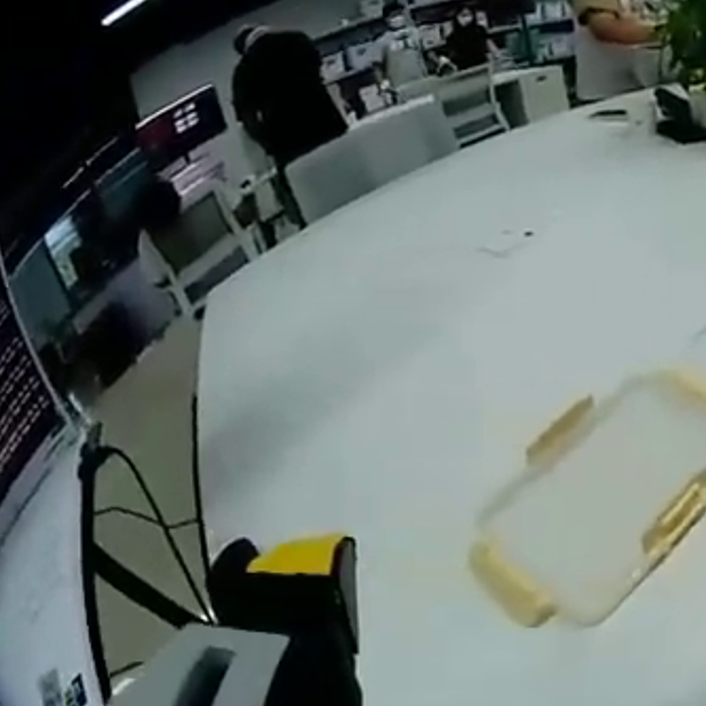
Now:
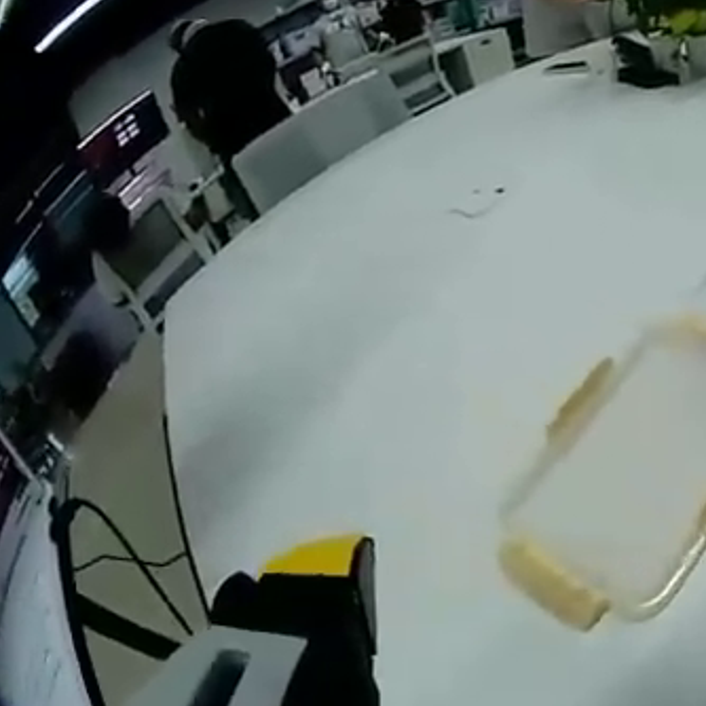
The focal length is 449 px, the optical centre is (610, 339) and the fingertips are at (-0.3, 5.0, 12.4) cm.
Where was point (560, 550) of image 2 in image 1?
[518, 557]
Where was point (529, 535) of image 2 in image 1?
[494, 540]
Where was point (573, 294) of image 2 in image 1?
[576, 336]
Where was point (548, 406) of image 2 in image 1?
[535, 432]
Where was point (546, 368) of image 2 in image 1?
[539, 399]
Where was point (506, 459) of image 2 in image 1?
[492, 471]
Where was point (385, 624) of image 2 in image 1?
[368, 621]
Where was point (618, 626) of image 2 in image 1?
[566, 628]
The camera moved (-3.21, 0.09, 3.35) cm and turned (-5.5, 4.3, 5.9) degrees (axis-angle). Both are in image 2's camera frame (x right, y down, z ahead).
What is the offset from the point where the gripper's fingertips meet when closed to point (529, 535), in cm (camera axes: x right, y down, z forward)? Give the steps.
Same point in image 1: (494, 540)
Lens distortion: too large to triangulate
Depth by eye: about 22.6 cm
Right of the camera: about -4.4 cm
Down from the camera: about 10.7 cm
Offset = (right, down, depth) - fingertips = (-4.4, 10.7, 22.6) - (-0.3, 5.0, 12.4) = (-4.1, 5.7, 10.2) cm
Would closing now pinch that exact spot? no
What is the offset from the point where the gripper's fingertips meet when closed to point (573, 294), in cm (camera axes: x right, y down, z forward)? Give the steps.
Same point in image 1: (576, 336)
Lens distortion: small
With the camera's turn undone = (576, 336) rotated by (5.5, -4.3, -5.9) degrees = (539, 298)
Disparity in x = 539 - 573 = -34 px
Pixels from centre = 539 - 610 = -71 px
Depth = (focal length * move right - pixels from centre * move ahead) / disparity = (449 * (-3.21) - (-71) * 3.35) / (-34) = (-1441.29 - (-237.85)) / (-34) = -1203.44 / (-34) = 35.4 cm
Right of the camera = (x - centre x) * depth / focal length = (573 - 610) * 35.4 / 449 = -2.9 cm
Down from the camera = (y - centre y) * depth / focal length = (294 - 339) * 35.4 / 449 = -3.5 cm
Offset = (right, down, depth) - fingertips = (-2.9, -3.5, 35.4) - (-0.3, 5.0, 12.4) = (-2.6, -8.5, 23.0) cm
Would closing now pinch that exact spot? no
